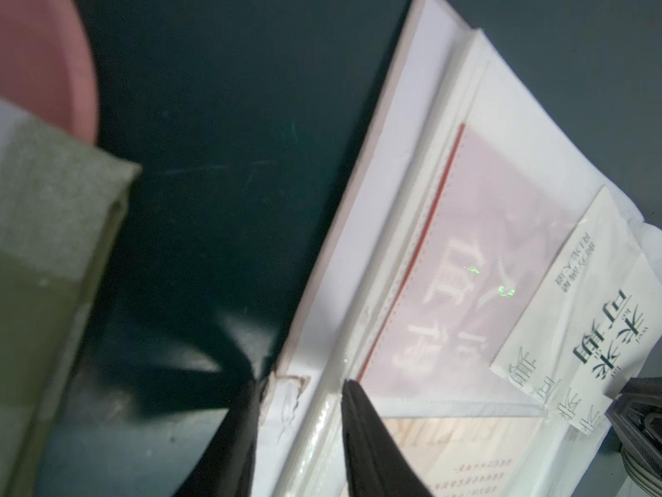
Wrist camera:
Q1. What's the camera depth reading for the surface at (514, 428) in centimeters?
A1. 18.0 centimetres.

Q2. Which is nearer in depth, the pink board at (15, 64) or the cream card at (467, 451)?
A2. The pink board.

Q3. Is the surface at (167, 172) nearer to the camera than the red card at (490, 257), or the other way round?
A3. The surface at (167, 172).

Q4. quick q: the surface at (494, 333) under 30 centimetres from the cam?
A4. Yes.

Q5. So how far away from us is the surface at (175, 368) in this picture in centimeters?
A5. 7.5 centimetres.

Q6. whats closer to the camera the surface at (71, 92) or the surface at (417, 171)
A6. The surface at (71, 92).

